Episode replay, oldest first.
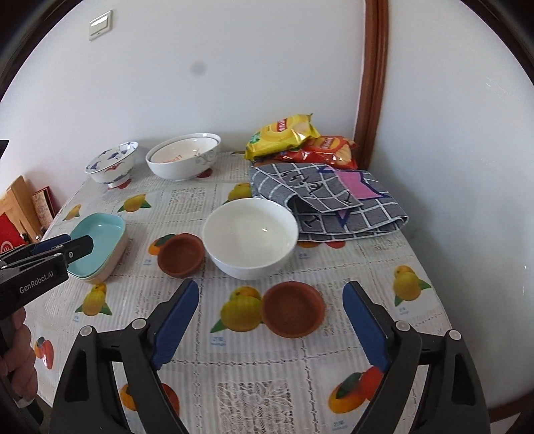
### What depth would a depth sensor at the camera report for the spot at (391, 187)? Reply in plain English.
The camera is separated from the spot at (391, 187) by 51.3 centimeters.

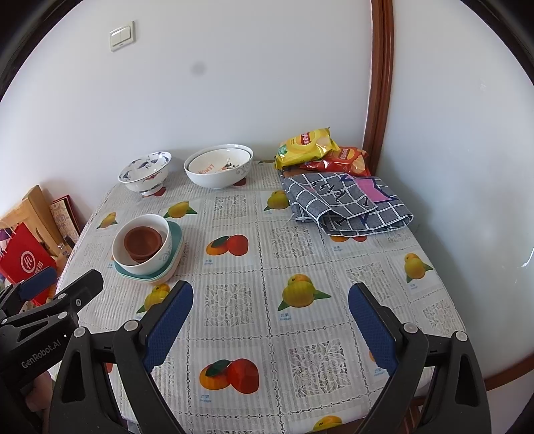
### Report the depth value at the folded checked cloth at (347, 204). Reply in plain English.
The distance between the lens and the folded checked cloth at (347, 204) is 43.3 centimeters.

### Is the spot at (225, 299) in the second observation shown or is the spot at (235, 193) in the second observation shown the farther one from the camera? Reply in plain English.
Of the pair the spot at (225, 299) in the second observation shown and the spot at (235, 193) in the second observation shown, the one farther out is the spot at (235, 193) in the second observation shown.

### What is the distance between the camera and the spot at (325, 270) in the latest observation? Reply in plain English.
The spot at (325, 270) in the latest observation is at a depth of 34.9 centimeters.

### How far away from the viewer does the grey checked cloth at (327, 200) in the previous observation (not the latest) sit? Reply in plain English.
The range from the camera to the grey checked cloth at (327, 200) in the previous observation (not the latest) is 35.0 centimeters.

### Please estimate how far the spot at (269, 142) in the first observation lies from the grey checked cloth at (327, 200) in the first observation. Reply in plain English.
The distance from the spot at (269, 142) in the first observation to the grey checked cloth at (327, 200) in the first observation is 20.9 centimeters.

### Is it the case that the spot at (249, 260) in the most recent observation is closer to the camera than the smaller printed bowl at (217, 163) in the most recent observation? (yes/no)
yes

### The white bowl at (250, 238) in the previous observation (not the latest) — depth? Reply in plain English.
The white bowl at (250, 238) in the previous observation (not the latest) has a depth from the camera of 30.0 centimeters.

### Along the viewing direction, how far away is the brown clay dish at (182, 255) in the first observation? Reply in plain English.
Along the camera's viewing axis, the brown clay dish at (182, 255) in the first observation is 27.5 centimeters out.

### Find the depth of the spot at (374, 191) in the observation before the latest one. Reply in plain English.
The image puts the spot at (374, 191) in the observation before the latest one at a depth of 36.4 centimeters.

